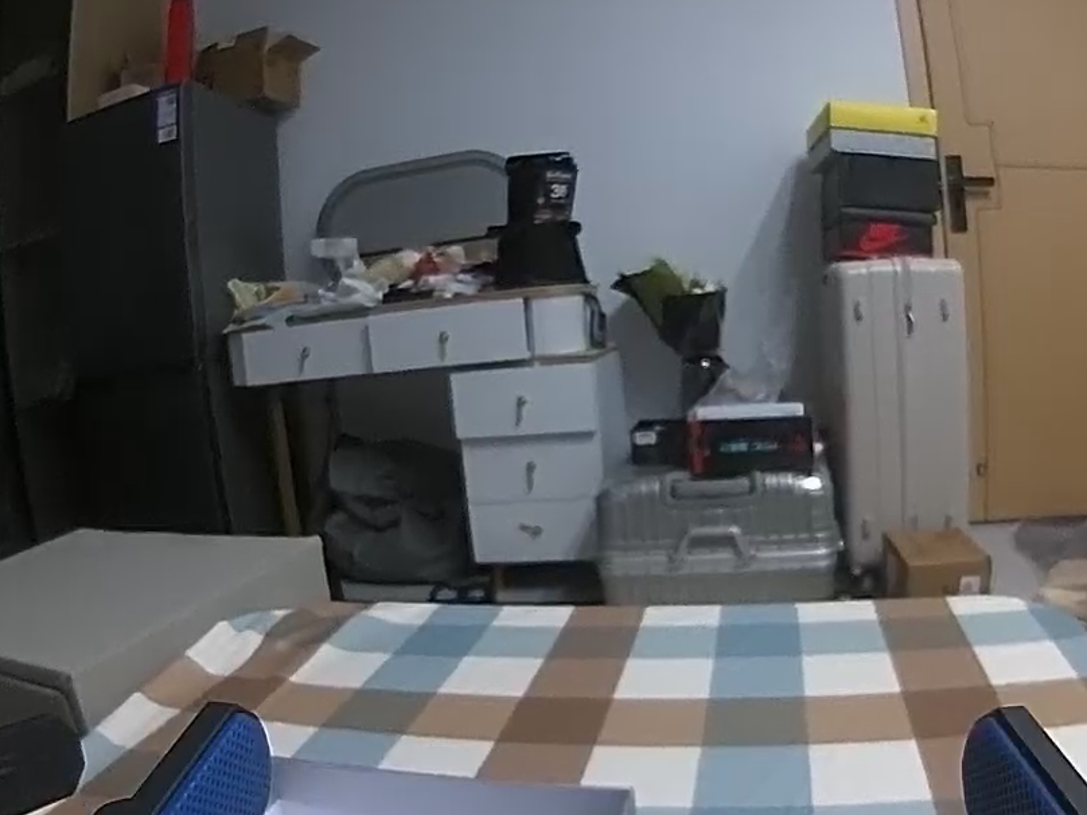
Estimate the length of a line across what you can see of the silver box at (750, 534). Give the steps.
True size ≈ 46.2 cm
Edge pixels: (602, 541), (838, 531)
Size in pixels = √((838 - 602)² + (541 - 531)²) = 236 px
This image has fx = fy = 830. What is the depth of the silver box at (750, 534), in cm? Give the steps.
Distance = focal length · true size / size in pixels = 830 · 46.2 / 236 = 162.5 cm
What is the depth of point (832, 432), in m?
1.87
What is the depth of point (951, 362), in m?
1.64
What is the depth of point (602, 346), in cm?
200.8
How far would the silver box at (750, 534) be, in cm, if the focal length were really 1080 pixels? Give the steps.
Distance = focal length · true size / size in pixels = 1080 · 46.2 / 236 = 211.4 cm
